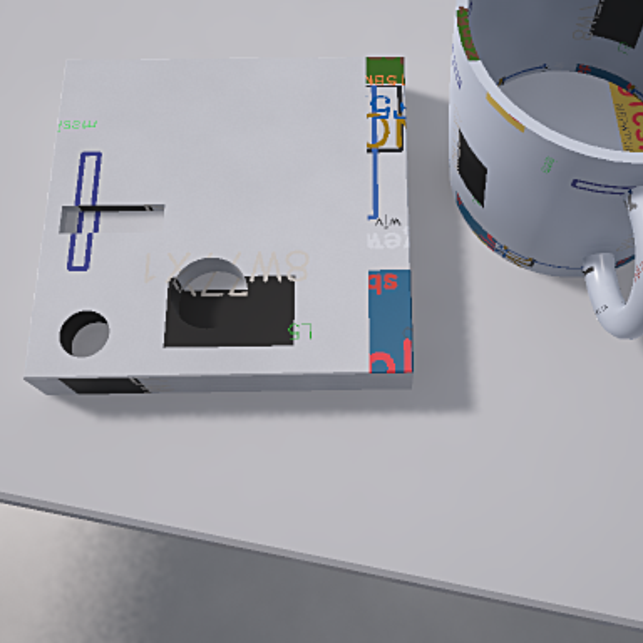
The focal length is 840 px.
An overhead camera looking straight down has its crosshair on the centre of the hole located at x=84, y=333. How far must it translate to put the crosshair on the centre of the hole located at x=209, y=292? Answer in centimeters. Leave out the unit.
4.0
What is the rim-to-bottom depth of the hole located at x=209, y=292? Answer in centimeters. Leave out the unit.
1.1
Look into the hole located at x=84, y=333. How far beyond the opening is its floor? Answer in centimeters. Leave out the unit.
1.1
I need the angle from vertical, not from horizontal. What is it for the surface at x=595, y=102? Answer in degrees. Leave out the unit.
90
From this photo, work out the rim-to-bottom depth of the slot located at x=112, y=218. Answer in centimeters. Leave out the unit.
0.4
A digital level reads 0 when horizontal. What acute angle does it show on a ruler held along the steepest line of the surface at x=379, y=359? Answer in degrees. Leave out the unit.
0
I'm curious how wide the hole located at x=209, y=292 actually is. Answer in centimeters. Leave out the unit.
2.4
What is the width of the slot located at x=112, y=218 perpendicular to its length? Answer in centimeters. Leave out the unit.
1.0
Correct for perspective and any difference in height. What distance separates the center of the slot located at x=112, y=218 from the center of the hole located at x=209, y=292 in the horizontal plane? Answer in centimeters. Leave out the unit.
4.2
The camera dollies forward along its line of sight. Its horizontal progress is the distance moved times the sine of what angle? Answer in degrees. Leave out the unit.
20
